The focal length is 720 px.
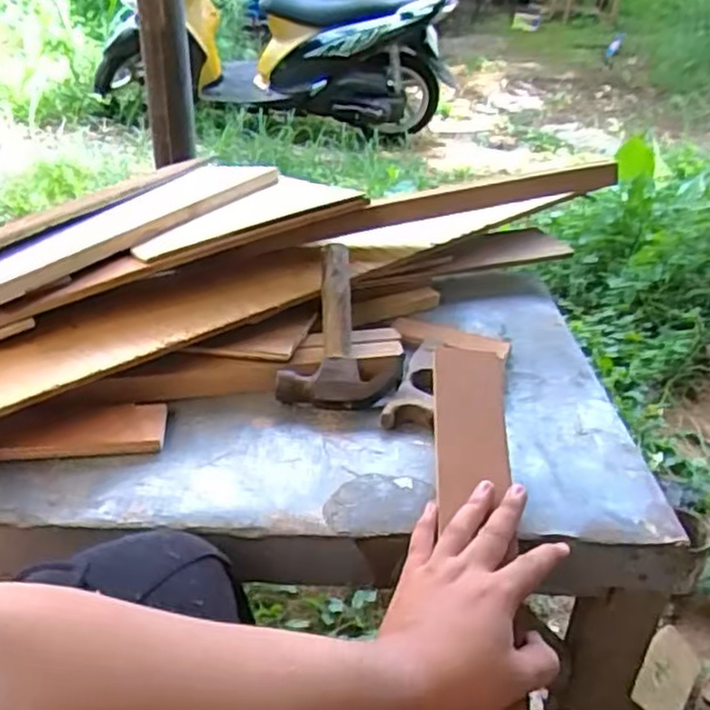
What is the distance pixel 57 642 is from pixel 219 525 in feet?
0.850

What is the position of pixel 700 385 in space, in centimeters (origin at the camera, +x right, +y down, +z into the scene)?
(80.5, 7.0, 170.6)

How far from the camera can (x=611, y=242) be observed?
214.5 centimetres

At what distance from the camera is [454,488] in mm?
586

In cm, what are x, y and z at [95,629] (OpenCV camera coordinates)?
(-11.7, 12.4, 32.6)

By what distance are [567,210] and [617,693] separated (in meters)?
1.942

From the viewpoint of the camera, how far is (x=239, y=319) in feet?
2.334

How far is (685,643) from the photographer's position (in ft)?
3.708

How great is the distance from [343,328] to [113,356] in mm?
225

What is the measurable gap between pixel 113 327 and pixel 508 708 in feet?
1.498

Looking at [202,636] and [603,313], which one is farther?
[603,313]

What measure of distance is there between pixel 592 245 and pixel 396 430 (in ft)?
5.363

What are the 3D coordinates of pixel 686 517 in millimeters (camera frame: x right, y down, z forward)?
(570, 278, 1260)

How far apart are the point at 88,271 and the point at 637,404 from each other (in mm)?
1295

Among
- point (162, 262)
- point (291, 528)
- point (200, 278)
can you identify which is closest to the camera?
point (291, 528)

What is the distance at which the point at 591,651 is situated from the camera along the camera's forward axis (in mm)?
638

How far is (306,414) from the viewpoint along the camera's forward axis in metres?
0.703

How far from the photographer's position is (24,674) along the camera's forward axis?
11.62 inches

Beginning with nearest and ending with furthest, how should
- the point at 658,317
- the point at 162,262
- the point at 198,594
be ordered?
the point at 198,594
the point at 162,262
the point at 658,317

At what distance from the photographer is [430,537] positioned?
21.75 inches

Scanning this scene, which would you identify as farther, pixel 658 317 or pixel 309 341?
pixel 658 317

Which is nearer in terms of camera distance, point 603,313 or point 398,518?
point 398,518

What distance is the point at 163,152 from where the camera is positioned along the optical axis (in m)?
1.412
